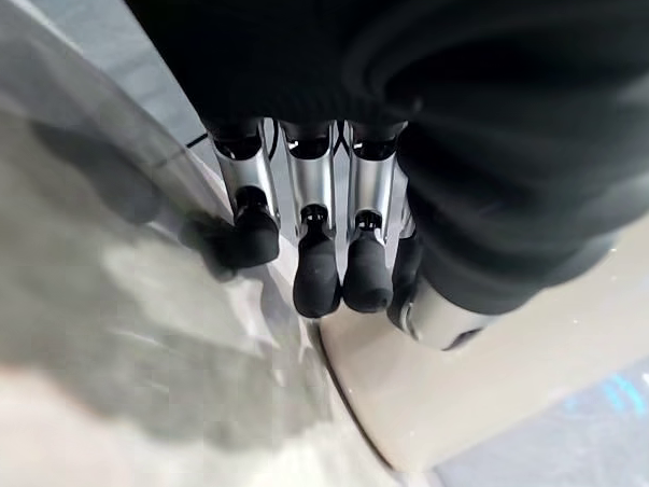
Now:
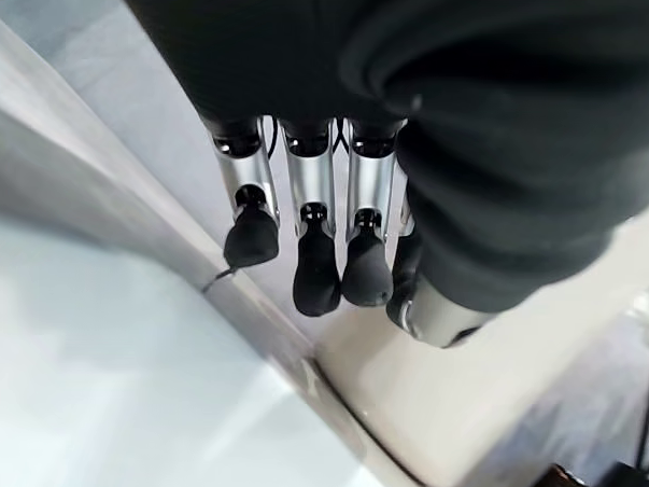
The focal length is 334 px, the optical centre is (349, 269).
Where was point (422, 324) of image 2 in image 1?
on the gripper
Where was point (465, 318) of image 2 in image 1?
on the gripper
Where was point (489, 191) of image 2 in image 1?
on the gripper
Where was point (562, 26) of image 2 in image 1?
on the gripper
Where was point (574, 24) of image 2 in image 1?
on the gripper
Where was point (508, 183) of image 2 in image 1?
on the gripper
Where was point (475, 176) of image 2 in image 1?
on the gripper
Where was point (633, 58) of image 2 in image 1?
on the gripper
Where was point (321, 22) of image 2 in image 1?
on the gripper
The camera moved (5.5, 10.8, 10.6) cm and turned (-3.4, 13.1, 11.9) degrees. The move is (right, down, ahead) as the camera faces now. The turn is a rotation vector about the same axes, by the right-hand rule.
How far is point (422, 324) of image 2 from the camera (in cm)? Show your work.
Same point in image 1: it moves with the camera, so can't triangulate
Depth ≈ 10.0 cm
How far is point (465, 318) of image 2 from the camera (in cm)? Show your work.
Same point in image 1: it moves with the camera, so can't triangulate
Depth ≈ 8.6 cm
